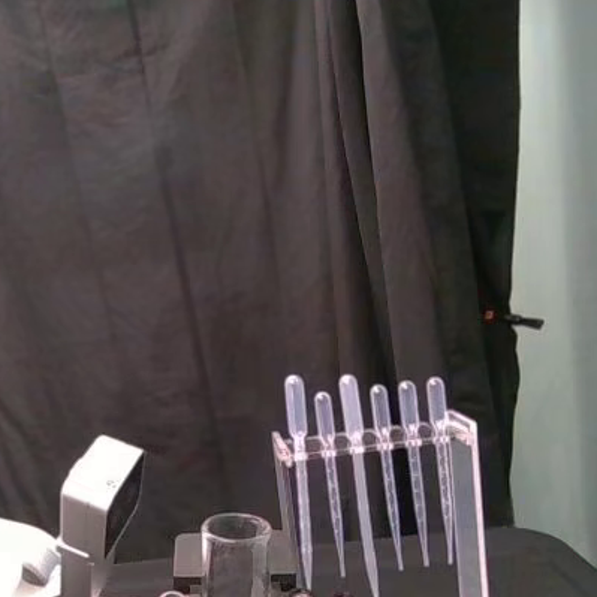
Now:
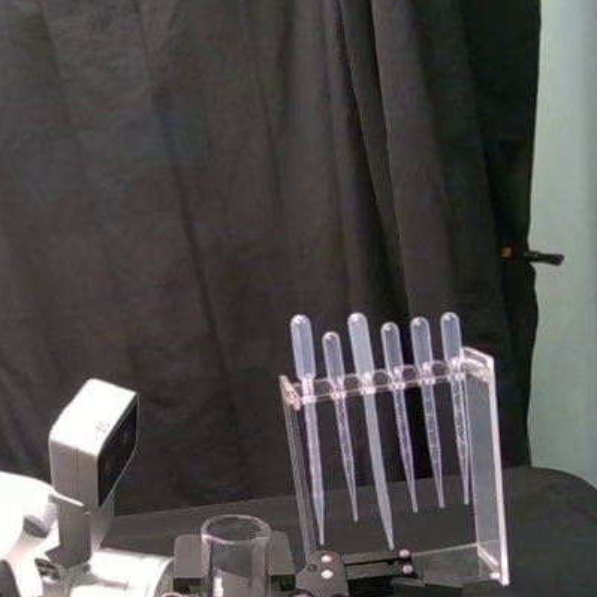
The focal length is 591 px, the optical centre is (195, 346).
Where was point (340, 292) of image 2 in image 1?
[329, 346]
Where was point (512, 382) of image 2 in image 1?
[494, 441]
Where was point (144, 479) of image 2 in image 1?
[129, 526]
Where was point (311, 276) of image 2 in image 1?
[302, 330]
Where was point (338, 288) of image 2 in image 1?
[328, 341]
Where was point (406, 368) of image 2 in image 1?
[393, 429]
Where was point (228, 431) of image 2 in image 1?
[215, 480]
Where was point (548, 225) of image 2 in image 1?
[529, 289]
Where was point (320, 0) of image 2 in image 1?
[317, 73]
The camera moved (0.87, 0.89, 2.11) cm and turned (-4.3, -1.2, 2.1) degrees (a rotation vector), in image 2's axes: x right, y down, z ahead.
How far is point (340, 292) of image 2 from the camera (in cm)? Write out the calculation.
Same point in image 1: (329, 346)
Lens distortion: small
Without the rotation = (329, 346) rotated by (4.3, 1.2, -2.1) degrees = (342, 296)
Shift in y = 296 − 292 = 4 px, too small to triangulate
Estimated depth ≈ 102.8 cm
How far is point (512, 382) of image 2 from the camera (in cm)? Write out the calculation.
Same point in image 1: (494, 441)
Lens distortion: small
Without the rotation = (494, 441) rotated by (4.3, 1.2, -2.1) degrees = (510, 386)
Shift in y = 386 − 382 = 4 px, too small to triangulate
Estimated depth ≈ 81.6 cm
